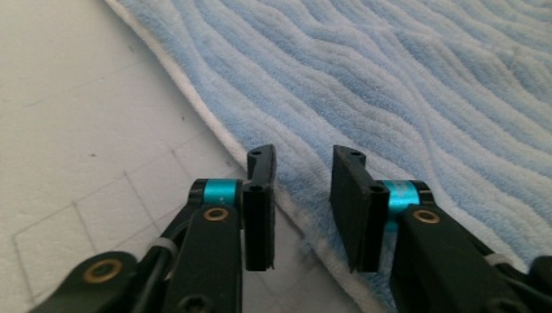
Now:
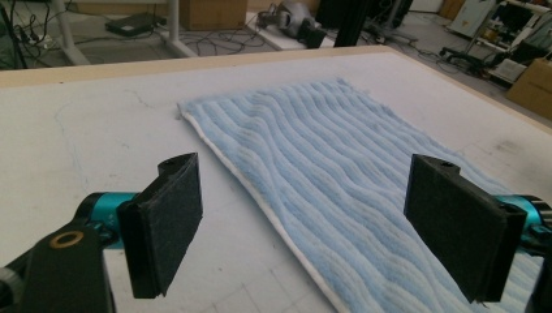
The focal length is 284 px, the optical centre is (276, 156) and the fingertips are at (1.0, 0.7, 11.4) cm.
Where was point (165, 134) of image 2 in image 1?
out of view
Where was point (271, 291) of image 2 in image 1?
[167, 177]
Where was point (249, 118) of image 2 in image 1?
out of view
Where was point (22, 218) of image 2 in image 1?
out of view
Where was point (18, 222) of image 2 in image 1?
out of view
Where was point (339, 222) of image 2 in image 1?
[288, 76]
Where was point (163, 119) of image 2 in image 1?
out of view
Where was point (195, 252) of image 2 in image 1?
[58, 135]
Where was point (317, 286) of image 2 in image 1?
[240, 166]
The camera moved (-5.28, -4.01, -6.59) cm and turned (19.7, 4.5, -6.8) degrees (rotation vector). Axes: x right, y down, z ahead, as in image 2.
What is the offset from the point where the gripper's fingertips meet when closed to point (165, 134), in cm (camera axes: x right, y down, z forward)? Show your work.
In image 1: out of view, so can't triangulate
Depth ≈ 25.3 cm
Right of the camera = (x - centre x) · depth / focal length = (165 - 276) · 25.3 / 284 = -9.9 cm
Down from the camera = (y - centre y) · depth / focal length = (134 - 156) · 25.3 / 284 = -2.0 cm
Offset = (right, down, depth) - fingertips = (-9.9, -2.0, 25.3) - (1.0, 0.7, 11.4) = (-10.9, -2.7, 13.9) cm
Between the fingers? no
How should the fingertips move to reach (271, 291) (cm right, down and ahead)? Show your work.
In image 1: (167, 177)
Lens distortion: small
Without the rotation = (167, 177) rotated by (-19.7, -4.5, 6.8) degrees = (122, 268)
Disparity in x = 122 - 271 = -149 px
Pixels from centre = 122 - 276 = -154 px
Depth = (focal length · move right - pixels from centre · move ahead) / disparity = (284 · (-5.28) - (-154) · (-6.59)) / (-149) = (-1499.52 - 1014.86) / (-149) = -2514.38 / (-149) = 16.9 cm
Right of the camera = (x - centre x) · depth / focal length = (271 - 276) · 16.9 / 284 = -0.3 cm
Down from the camera = (y - centre y) · depth / focal length = (291 - 156) · 16.9 / 284 = 8.0 cm
Offset = (right, down, depth) - fingertips = (-0.3, 8.0, 16.9) - (1.0, 0.7, 11.4) = (-1.3, 7.3, 5.5) cm
Between the fingers? no
